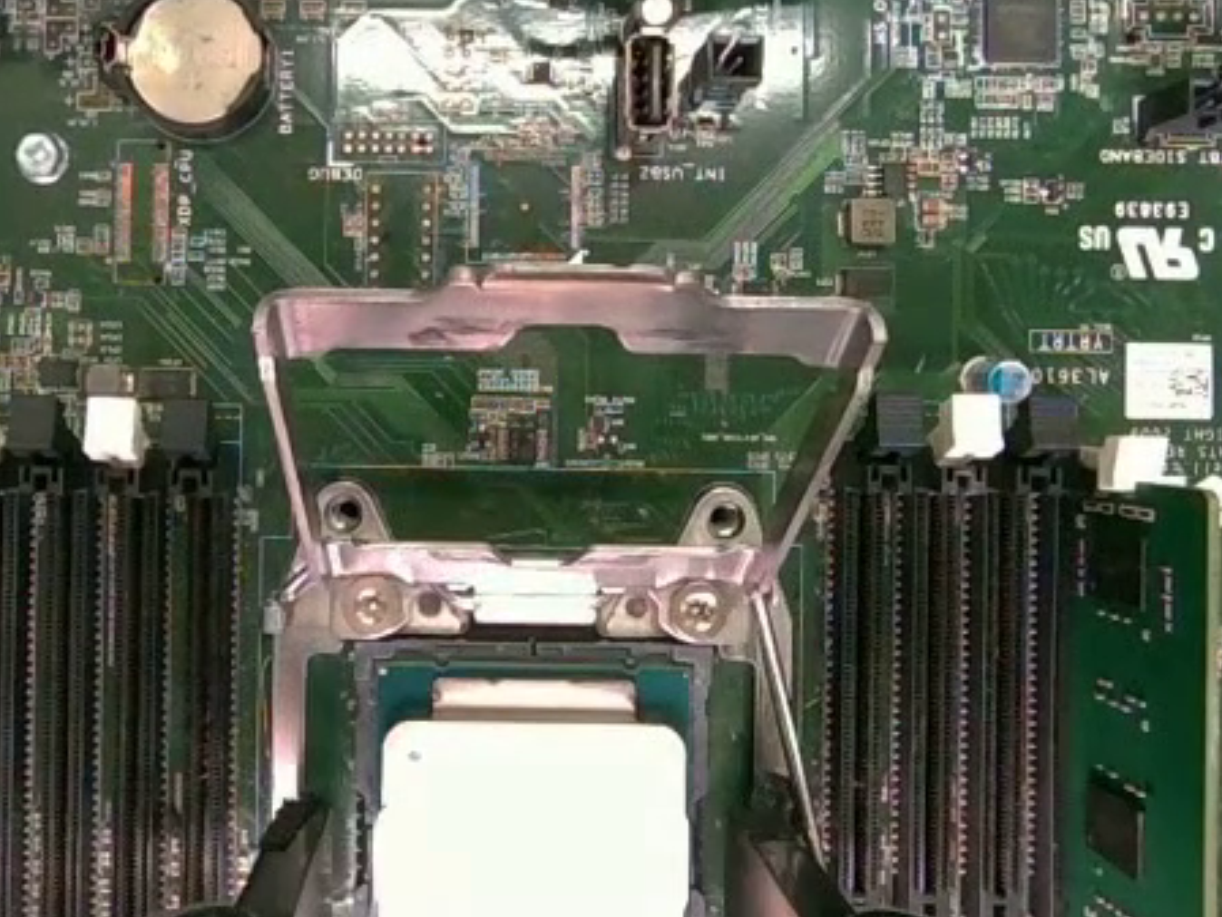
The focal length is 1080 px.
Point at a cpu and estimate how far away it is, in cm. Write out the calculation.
Position in the image: (534, 863)
Opposite edges: (368, 851), (689, 851)
Apparent span = 689 - 368 = 321 px
True span ≈ 4.5 cm
Distance = focal length * true span / apparent span = 1080 * 4.5 / 321 = 15.1 cm
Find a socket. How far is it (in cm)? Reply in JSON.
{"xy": [336, 703], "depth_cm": 15.7}
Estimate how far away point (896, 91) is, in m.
0.161
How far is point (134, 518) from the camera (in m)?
0.156
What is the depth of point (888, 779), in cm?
15.6
